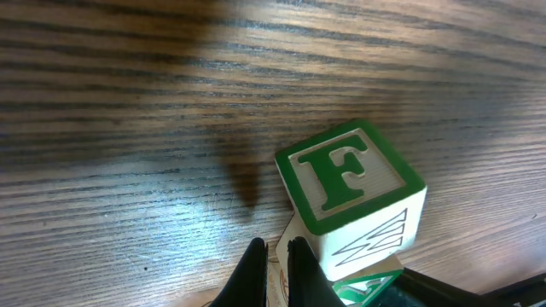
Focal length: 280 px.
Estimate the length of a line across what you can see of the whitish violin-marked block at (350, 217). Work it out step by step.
Actual size ≈ 4.1 cm
Opposite edges: (314, 136), (371, 263)
Size in the image = √((371 − 314)² + (263 − 136)²) = 139 px
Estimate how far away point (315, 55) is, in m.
0.066
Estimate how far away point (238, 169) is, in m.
0.082
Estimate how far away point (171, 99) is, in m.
0.062
